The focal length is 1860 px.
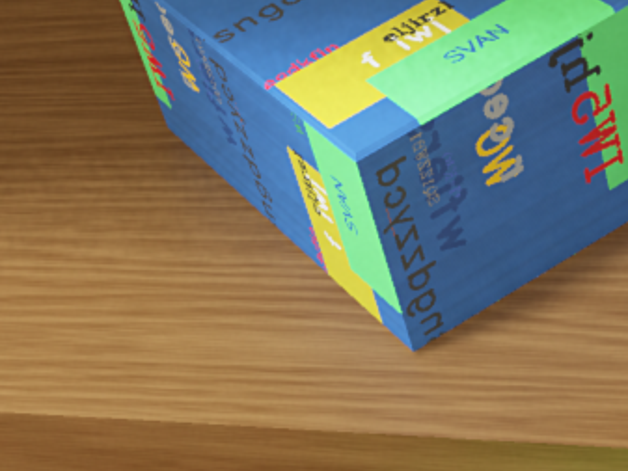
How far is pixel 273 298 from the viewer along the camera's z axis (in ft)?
1.016

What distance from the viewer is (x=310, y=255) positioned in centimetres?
31.4

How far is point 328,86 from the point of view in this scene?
0.925 ft

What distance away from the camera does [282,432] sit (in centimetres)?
28.6

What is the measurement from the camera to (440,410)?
28.0cm
